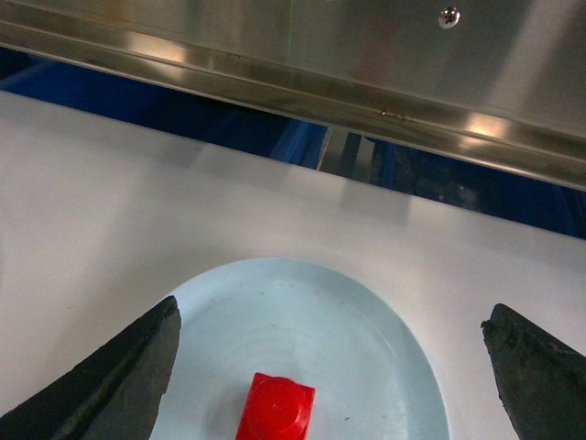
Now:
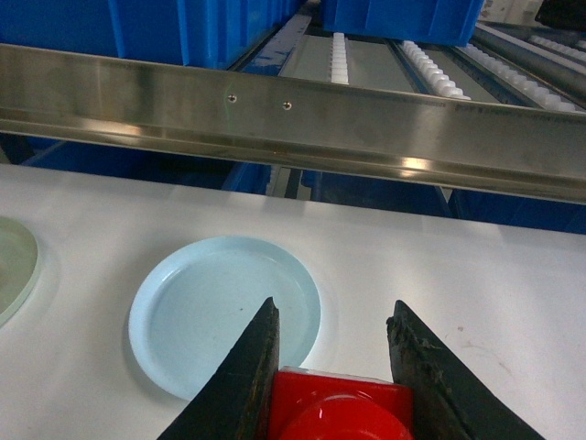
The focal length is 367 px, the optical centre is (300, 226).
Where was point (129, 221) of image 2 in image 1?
[125, 200]
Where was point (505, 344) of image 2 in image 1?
out of view
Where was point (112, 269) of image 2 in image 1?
[84, 289]
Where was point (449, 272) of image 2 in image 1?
out of view
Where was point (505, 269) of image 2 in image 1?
out of view
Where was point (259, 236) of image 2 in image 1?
[333, 253]
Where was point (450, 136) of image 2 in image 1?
out of view
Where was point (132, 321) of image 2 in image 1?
hidden
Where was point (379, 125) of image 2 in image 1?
out of view
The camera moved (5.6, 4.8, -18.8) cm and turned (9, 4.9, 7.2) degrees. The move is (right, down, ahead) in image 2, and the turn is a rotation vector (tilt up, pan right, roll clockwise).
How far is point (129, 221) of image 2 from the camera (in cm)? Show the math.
In image 1: (125, 200)
Lens distortion: small
With the camera's turn undone = (125, 200) rotated by (-9, -4.9, -7.2) degrees = (85, 283)
Parallax in y = 283 - 221 = 62 px
Pixels from centre = 283 - 226 = 57 px
Depth = (focal length * move down - pixels from centre * move ahead) / parallax = (367 * 4.8 - 57 * (-18.8)) / 62 = (1761.6 - (-1071.6)) / 62 = 2833.2 / 62 = 45.7 cm
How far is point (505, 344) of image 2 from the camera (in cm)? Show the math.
In image 1: out of view, so can't triangulate
Depth ≈ 38.0 cm
